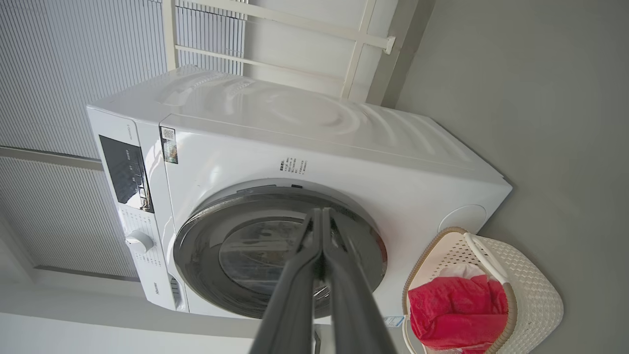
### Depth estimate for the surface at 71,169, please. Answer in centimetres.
146.4 centimetres.

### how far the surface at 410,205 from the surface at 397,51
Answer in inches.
36.2 inches.

